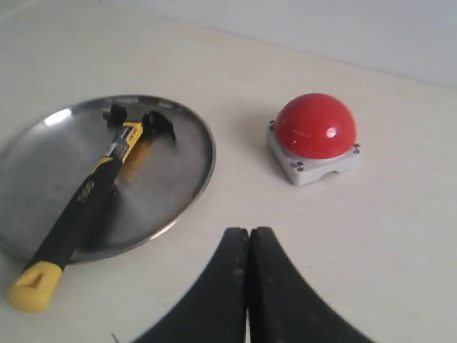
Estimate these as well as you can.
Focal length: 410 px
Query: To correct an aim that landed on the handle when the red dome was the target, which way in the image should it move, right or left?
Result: right
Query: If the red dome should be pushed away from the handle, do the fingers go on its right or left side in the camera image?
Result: left
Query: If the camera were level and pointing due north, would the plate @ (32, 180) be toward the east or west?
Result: west
